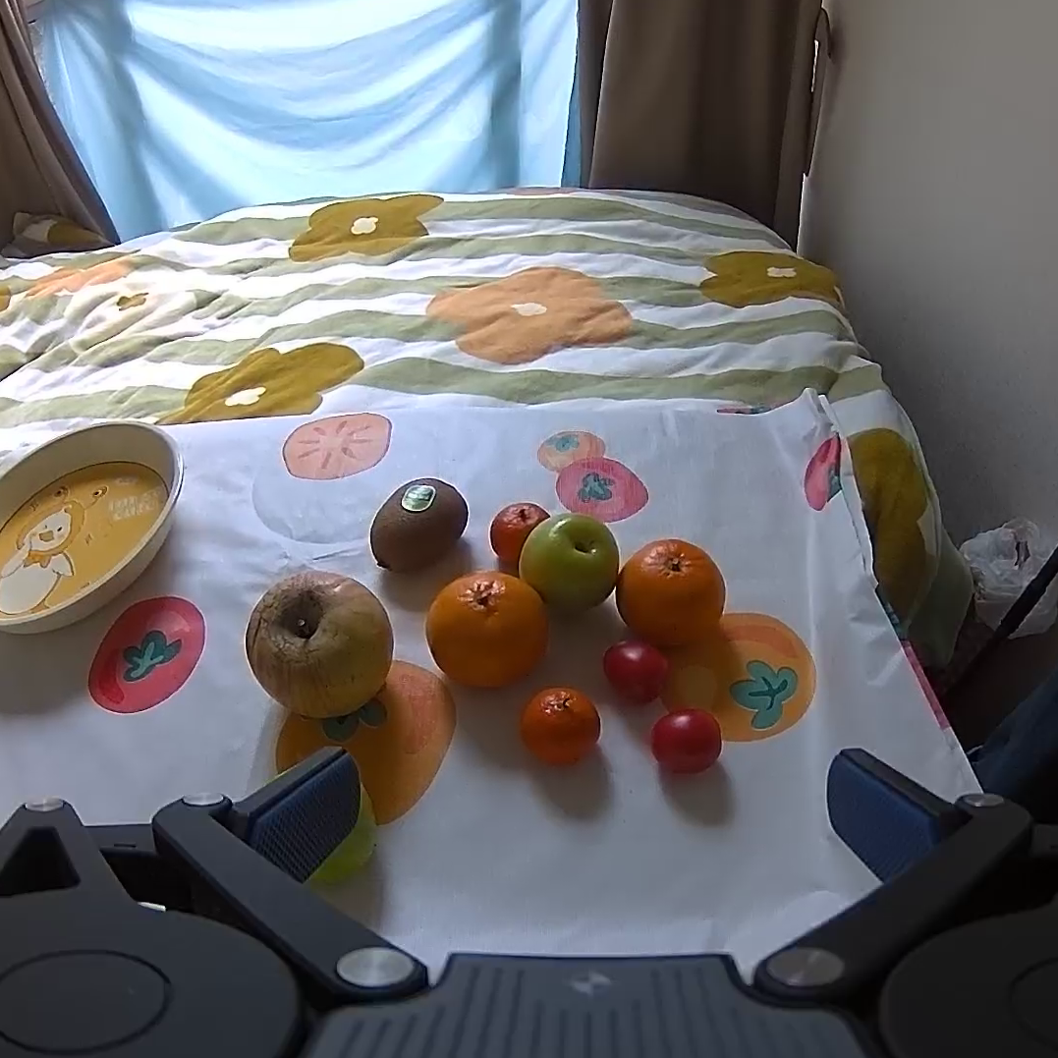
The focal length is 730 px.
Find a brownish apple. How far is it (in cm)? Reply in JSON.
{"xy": [318, 636], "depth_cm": 31.6}
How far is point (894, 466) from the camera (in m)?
0.750
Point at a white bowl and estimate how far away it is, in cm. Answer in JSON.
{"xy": [67, 458], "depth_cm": 45.2}
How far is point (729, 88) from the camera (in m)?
1.257
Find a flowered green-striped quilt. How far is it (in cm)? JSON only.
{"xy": [526, 294], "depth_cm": 100.5}
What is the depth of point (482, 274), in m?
1.052
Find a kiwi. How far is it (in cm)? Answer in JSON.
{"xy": [421, 520], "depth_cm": 40.1}
